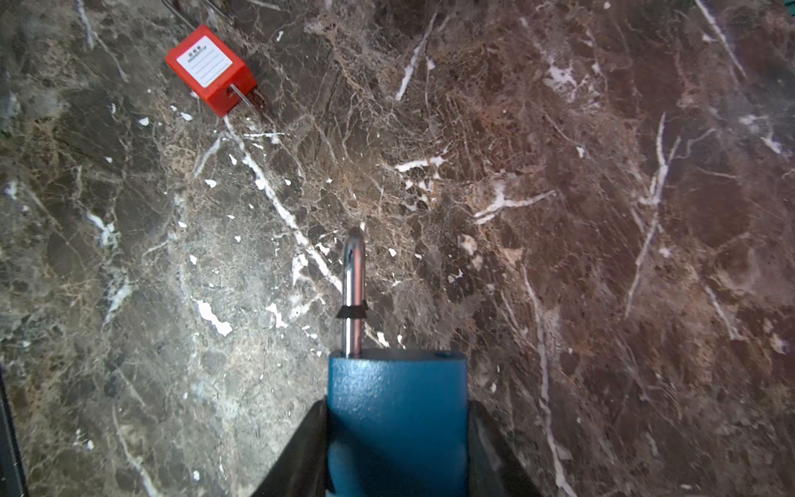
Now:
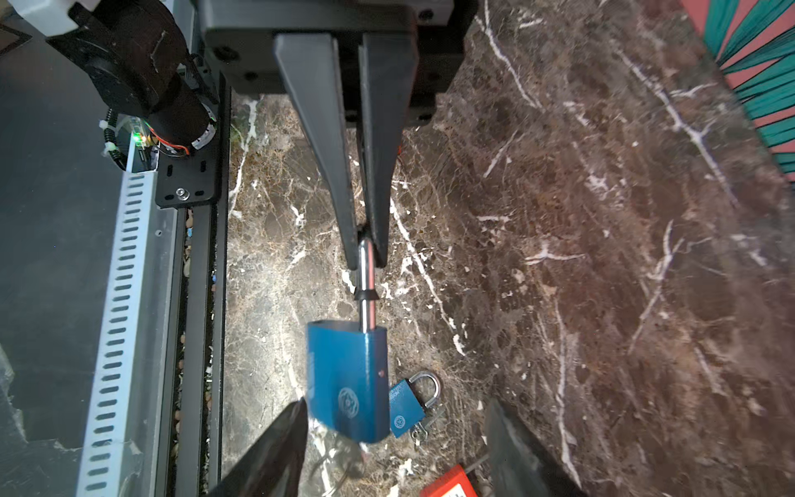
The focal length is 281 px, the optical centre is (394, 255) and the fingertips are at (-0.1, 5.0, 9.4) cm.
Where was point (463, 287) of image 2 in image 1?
[390, 281]
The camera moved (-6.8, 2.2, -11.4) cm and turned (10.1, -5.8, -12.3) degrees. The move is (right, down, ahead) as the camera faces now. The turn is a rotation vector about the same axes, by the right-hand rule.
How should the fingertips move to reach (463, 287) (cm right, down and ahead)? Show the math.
In image 1: (390, 281)
Lens distortion: small
Without the rotation = (390, 281) rotated by (-10.1, 5.8, 12.3) degrees = (408, 334)
Shift in x = 408 - 463 = -55 px
Pixels from centre = 408 - 394 = 14 px
Depth = (focal length × move right - pixels from centre × move ahead) / shift = (281 × (-6.8) - 14 × (-11.4)) / (-55) = (-1910.8 - (-159.6)) / (-55) = -1751.2 / (-55) = 31.8 cm
Right of the camera ≈ 7.8 cm
Down from the camera ≈ 3.4 cm
Offset = (right, down, depth) - fingertips = (7.8, 3.4, 31.8) - (-0.1, 5.0, 9.4) = (7.9, -1.6, 22.4) cm
Between the fingers? no
